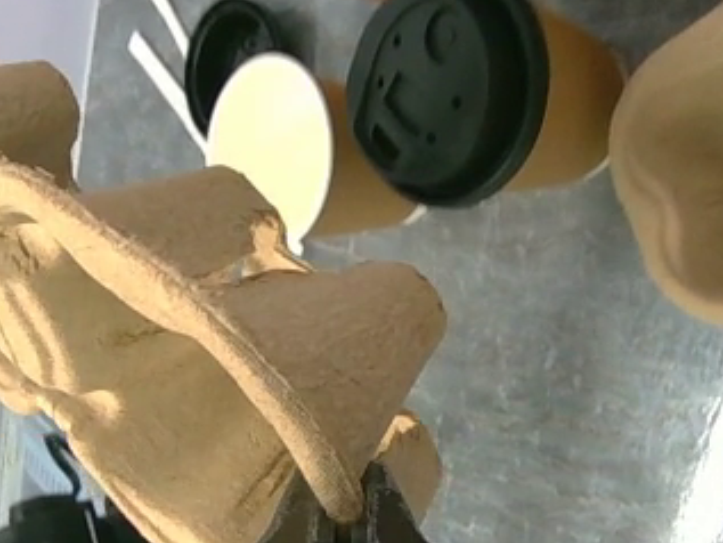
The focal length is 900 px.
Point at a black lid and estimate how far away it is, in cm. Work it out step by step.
Location: (448, 71)
Endpoints: (374, 163), (530, 7)
Apparent span = √((530 − 374)² + (163 − 7)²) = 221 px
True span ≈ 8.0 cm
Distance from the camera = focal length × true span / apparent span = 900 × 8.0 / 221 = 32.6 cm
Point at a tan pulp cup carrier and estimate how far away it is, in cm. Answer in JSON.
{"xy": [149, 315], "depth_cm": 12.8}
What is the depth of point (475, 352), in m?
0.449
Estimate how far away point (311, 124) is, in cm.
38.7
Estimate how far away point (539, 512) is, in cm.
42.9
